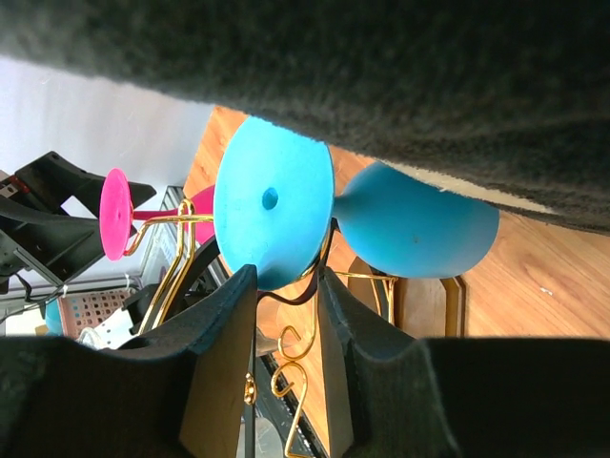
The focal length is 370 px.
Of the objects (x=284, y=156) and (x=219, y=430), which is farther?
(x=284, y=156)

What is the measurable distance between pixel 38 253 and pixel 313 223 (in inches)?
11.81

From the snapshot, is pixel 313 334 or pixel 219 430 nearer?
pixel 219 430

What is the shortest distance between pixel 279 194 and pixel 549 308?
0.879ft

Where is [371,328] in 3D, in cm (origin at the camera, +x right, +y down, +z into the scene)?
(1.6, 2.3, 8.4)

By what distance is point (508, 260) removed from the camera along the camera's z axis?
0.324m

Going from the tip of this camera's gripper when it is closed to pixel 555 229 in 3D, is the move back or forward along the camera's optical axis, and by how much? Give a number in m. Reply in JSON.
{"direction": "forward", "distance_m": 0.149}

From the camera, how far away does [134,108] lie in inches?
26.58

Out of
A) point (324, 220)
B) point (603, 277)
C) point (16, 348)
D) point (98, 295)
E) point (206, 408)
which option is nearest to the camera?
point (16, 348)

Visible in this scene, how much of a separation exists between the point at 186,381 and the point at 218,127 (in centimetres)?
66.4

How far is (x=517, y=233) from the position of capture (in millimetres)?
319

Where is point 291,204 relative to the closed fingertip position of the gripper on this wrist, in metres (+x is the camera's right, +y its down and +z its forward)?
(0.002, -0.029, 0.006)

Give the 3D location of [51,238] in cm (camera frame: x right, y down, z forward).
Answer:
(-22.5, 1.0, 32.9)

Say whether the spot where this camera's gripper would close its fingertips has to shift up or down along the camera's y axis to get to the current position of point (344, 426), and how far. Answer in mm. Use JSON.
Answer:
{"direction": "down", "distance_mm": 18}

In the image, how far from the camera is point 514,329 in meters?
0.322

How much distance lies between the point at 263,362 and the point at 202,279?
0.722 feet

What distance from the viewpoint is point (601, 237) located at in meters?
0.276

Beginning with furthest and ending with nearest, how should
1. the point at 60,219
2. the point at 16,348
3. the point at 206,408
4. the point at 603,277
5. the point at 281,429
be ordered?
the point at 281,429 > the point at 60,219 > the point at 603,277 > the point at 206,408 > the point at 16,348

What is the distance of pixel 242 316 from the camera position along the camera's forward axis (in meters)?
0.115

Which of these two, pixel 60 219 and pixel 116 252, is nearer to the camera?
pixel 116 252

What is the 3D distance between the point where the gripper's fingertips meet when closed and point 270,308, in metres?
0.439

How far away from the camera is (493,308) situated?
33.4cm

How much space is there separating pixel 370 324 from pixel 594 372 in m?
0.057

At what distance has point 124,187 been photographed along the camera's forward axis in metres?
0.279

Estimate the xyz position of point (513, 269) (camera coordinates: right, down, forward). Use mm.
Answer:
(184, 38, 322)

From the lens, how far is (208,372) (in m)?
0.074

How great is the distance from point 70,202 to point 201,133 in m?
0.398
